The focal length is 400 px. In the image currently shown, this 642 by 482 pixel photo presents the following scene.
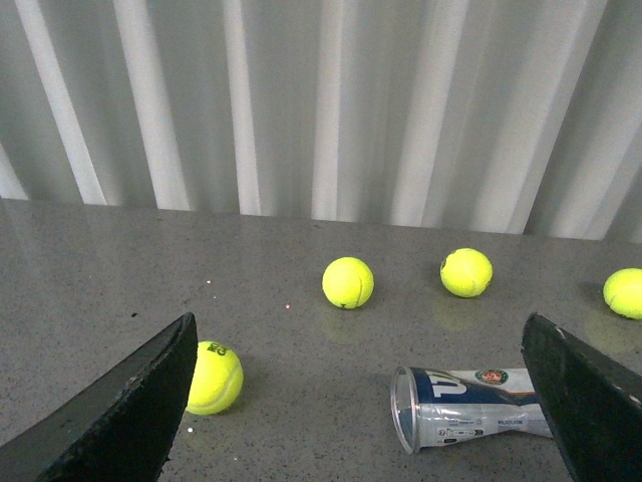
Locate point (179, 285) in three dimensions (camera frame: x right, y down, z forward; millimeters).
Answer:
(-199, 54, 561)

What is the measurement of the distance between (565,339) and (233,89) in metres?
0.629

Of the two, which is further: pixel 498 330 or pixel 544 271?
pixel 544 271

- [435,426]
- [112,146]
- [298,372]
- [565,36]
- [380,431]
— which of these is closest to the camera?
[435,426]

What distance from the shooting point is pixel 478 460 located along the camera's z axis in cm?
36.3

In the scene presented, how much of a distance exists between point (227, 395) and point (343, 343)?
0.161m

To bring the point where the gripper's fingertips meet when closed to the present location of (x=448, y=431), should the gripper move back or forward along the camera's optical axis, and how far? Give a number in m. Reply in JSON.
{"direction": "forward", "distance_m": 0.235}

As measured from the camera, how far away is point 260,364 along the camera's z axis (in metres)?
0.447

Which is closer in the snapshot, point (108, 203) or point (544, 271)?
point (544, 271)

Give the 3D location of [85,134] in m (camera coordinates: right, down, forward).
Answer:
(-0.397, -0.191, 0.671)

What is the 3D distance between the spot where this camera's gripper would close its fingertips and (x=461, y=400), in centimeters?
29.1

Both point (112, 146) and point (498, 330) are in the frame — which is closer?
point (498, 330)

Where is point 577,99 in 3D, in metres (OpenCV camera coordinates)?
(0.406, -0.232, 0.627)

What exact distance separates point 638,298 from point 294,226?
52.1 centimetres

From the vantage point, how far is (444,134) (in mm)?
652

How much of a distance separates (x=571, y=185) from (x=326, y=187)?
43.0 cm

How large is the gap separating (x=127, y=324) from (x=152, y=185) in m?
0.343

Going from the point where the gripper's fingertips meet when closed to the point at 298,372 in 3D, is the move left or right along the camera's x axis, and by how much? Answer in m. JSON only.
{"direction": "left", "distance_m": 0.033}

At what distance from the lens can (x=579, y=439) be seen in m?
0.082

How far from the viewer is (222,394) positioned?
36.5 centimetres

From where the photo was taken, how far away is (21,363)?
43.1cm

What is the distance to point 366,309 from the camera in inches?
21.10

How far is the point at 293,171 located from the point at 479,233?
0.362 meters

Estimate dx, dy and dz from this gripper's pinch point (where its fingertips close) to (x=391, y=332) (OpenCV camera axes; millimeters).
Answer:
(80, 86, 399)

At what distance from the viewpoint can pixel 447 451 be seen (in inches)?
14.52

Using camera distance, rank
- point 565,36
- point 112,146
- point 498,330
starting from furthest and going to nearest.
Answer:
point 112,146 > point 565,36 > point 498,330

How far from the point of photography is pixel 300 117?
66.8 centimetres
